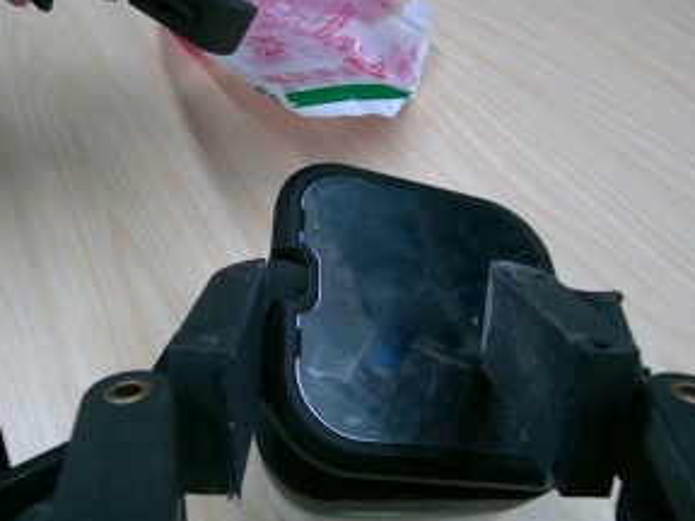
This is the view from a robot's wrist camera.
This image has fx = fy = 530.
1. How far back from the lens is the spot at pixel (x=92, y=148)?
273 millimeters
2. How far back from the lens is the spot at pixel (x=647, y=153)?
304 millimeters
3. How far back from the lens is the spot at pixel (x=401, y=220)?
146 millimeters
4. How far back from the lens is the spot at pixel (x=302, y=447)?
111 millimeters
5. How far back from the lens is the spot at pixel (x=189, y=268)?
234 millimeters
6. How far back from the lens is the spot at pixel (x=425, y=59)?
342 millimeters
